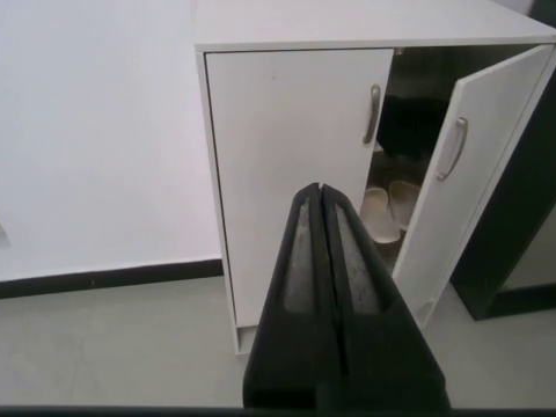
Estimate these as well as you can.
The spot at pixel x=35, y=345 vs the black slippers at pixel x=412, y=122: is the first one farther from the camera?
Yes.
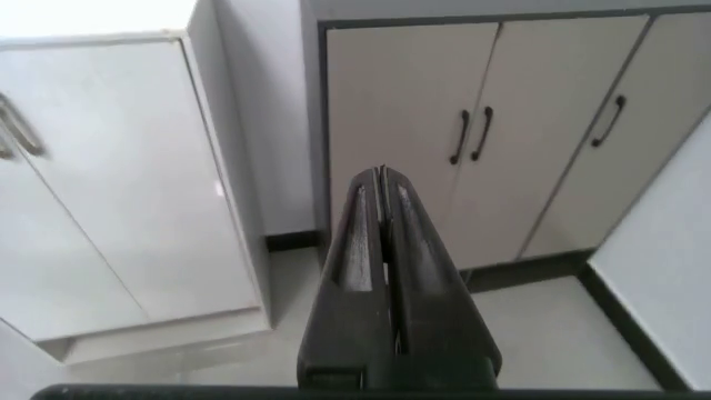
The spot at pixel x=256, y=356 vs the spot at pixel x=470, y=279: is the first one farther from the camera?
No.
